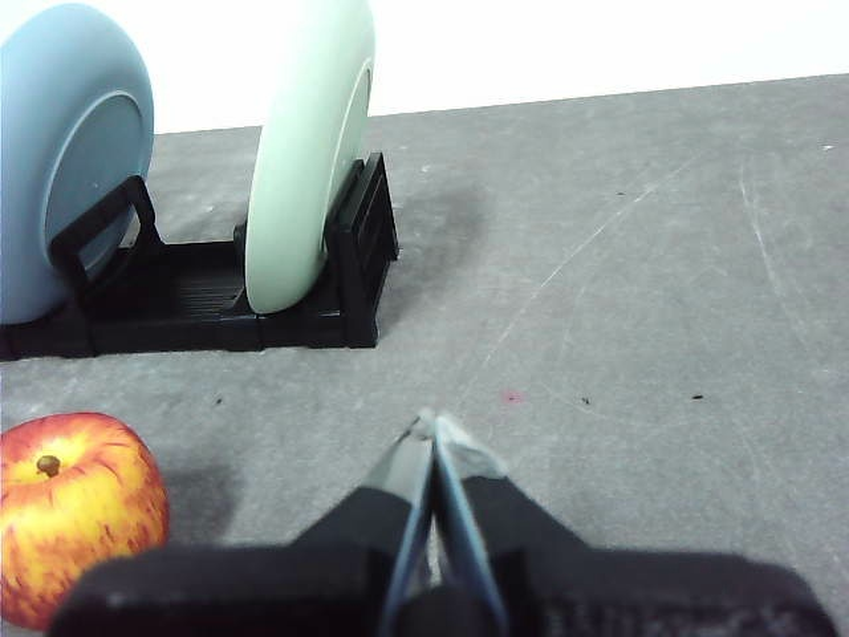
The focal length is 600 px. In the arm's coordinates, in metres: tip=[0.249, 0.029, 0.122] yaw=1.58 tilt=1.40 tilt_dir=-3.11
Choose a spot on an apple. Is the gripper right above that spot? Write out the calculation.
Apple: at (84, 490)
Where the gripper would land: below the picture
Offset right in the picture ~ -0.124 m
Offset up in the picture ~ 0.044 m
Picture right, in the arm's axes = (cos(yaw), sin(yaw)) = (cos(1.58), sin(1.58)) = (-0.009, 1.000)
Picture up, in the arm's axes = (-sin(yaw), cos(yaw)) = (-1.000, -0.009)
Move = offset right * picture right + offset up * picture up = -0.124 * (-0.009, 1.000) + 0.044 * (-1.000, -0.009) = (-0.043, -0.124) m
New position = tip + move = (0.249, 0.029) + (-0.043, -0.124) = (0.206, -0.095) m
Length of the move = sqrt((-0.043)**2 + (-0.124)**2) = 0.131 m
Lined up (within 0.02 m)? 0.131 >= 0.02, so no
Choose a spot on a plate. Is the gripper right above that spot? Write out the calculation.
Plate: at (74, 98)
Where the gripper would land: below the picture
Offset right in the picture ~ -0.186 m
Offset up in the picture ~ 0.225 m
Picture right, in the arm's axes = (cos(yaw), sin(yaw)) = (cos(1.58), sin(1.58)) = (-0.009, 1.000)
Picture up, in the arm's axes = (-sin(yaw), cos(yaw)) = (-1.000, -0.009)
Move = offset right * picture right + offset up * picture up = -0.186 * (-0.009, 1.000) + 0.225 * (-1.000, -0.009) = (-0.223, -0.188) m
New position = tip + move = (0.249, 0.029) + (-0.223, -0.188) = (0.026, -0.159) m
Length of the move = sqrt((-0.223)**2 + (-0.188)**2) = 0.292 m
Lined up (within 0.02 m)? 0.292 >= 0.02, so no
